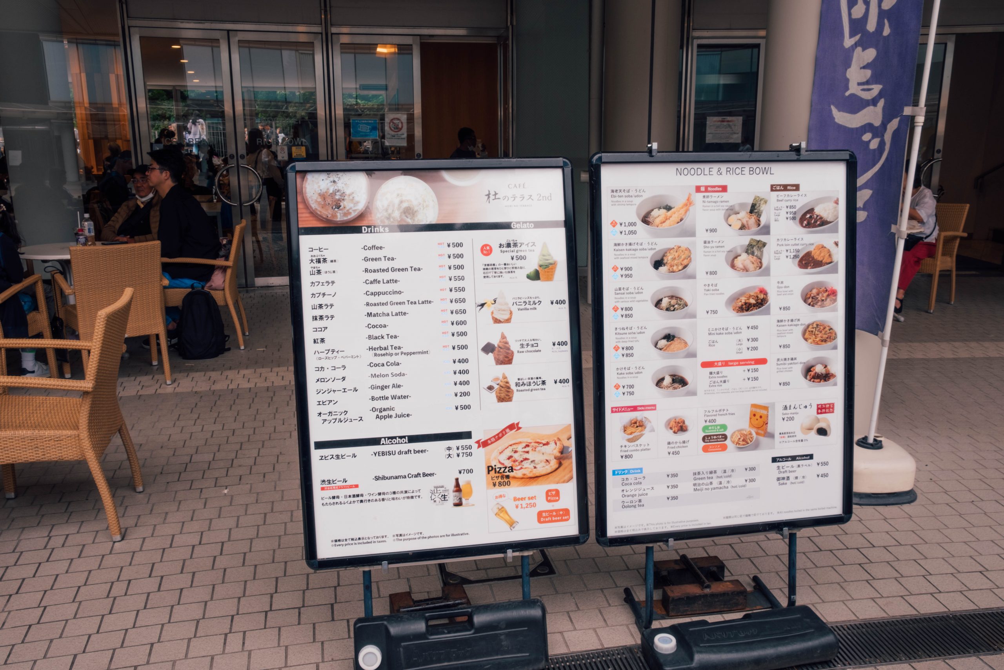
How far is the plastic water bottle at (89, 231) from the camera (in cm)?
649.2
